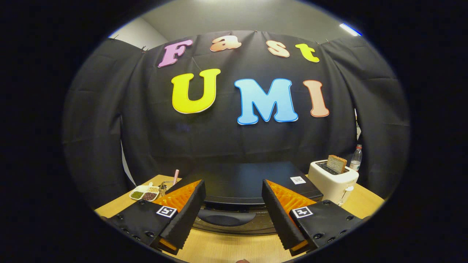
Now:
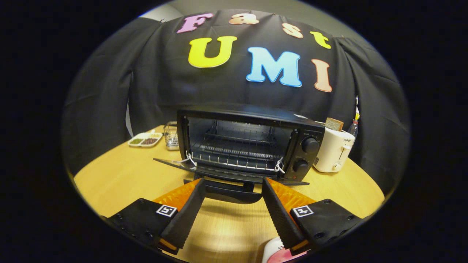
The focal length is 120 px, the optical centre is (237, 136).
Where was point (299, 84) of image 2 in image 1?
[295, 118]
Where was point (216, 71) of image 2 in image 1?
[204, 115]
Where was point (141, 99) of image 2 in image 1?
[134, 148]
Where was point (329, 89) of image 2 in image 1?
[326, 112]
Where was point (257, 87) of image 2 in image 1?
[251, 129]
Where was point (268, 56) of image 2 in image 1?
[257, 89]
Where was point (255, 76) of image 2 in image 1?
[247, 118]
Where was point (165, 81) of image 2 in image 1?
[154, 129]
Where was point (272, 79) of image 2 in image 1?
[266, 118]
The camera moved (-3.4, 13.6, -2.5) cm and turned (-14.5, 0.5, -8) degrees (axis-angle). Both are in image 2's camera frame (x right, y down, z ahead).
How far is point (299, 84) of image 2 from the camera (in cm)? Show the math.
In image 1: (295, 118)
Lens distortion: too large to triangulate
Depth by eye ≈ 61.1 cm
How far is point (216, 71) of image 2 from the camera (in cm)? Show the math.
In image 1: (204, 115)
Lens distortion: too large to triangulate
Depth by eye ≈ 60.5 cm
